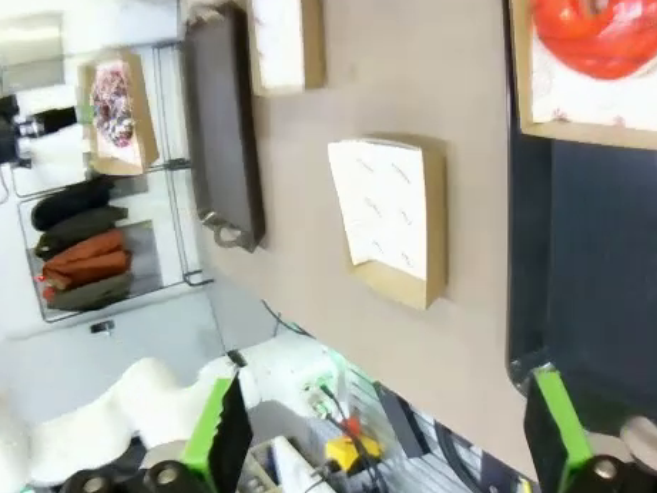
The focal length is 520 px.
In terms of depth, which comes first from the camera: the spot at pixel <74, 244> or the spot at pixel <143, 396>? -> The spot at pixel <143, 396>.
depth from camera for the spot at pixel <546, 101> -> Around 29.3 cm.
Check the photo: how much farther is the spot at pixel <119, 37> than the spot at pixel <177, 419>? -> Around 265.8 cm.
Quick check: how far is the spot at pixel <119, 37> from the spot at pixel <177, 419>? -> Around 351.8 cm.
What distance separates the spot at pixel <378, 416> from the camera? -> Around 90.7 cm.
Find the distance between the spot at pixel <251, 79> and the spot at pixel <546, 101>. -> Around 45.6 cm.
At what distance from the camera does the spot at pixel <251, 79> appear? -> Around 65.8 cm.
